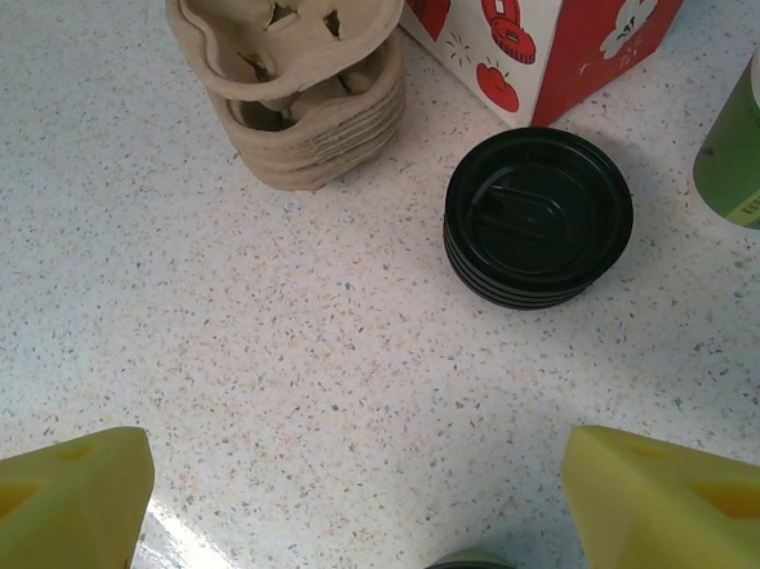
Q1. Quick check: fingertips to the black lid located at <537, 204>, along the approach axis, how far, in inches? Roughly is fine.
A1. Roughly 7 in.

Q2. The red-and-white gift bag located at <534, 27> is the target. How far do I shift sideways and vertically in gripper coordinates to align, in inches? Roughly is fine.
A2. Shift 3 in to the right and 3 in up.

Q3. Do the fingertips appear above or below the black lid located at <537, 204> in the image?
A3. In the image, the fingertips are below the black lid located at <537, 204>.

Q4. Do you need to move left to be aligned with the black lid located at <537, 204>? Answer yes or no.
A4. no

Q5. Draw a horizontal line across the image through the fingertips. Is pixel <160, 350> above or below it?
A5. Pixel <160, 350> appears above the fingertips in the image.

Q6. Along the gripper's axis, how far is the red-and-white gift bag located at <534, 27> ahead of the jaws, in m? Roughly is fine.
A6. About 0.20 m.

